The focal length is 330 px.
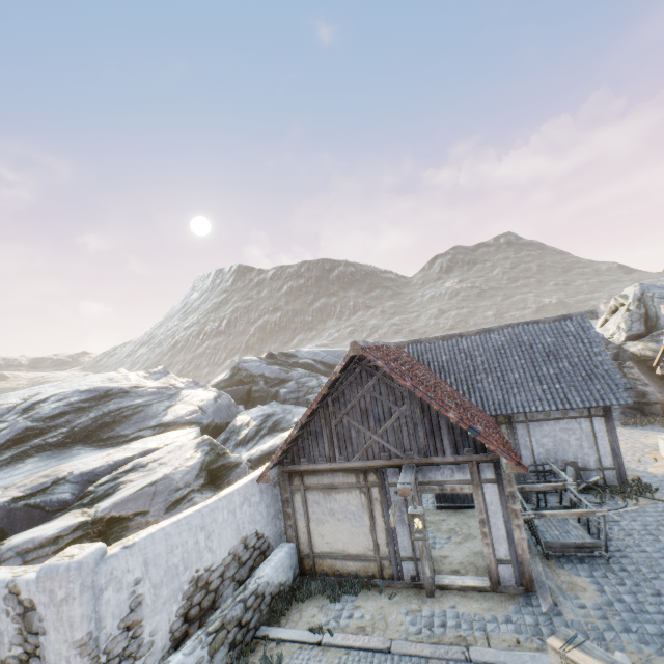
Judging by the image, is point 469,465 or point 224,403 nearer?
point 469,465

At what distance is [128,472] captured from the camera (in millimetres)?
11945

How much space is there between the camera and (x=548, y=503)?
35.0ft

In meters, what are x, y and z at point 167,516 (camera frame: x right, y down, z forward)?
(-4.72, 5.28, 9.52)

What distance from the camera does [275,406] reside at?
22453 mm

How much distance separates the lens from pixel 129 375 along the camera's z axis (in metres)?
23.0

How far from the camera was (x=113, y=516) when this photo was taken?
937 cm

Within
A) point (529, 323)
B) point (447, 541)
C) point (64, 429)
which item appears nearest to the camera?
point (447, 541)

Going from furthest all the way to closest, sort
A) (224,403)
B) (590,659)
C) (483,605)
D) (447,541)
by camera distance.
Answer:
(224,403) > (447,541) > (483,605) > (590,659)

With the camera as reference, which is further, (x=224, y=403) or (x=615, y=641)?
(x=224, y=403)

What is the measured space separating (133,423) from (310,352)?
15.9 metres

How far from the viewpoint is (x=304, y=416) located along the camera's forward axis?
8.07 m

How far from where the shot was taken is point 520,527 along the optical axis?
7.41m

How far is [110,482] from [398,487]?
10764 millimetres

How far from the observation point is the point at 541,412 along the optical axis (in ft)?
39.4

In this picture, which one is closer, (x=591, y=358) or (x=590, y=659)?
(x=590, y=659)

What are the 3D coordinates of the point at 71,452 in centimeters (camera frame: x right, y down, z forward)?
(-1199, 555, 1525)

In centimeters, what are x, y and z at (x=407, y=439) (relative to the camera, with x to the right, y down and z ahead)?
(180, 257, 796)

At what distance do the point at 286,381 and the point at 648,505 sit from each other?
70.3 feet

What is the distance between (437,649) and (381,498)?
9.39 ft

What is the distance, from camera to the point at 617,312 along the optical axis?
20.7 m

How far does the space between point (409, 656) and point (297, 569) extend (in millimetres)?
3499

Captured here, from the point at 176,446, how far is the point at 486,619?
11173 mm
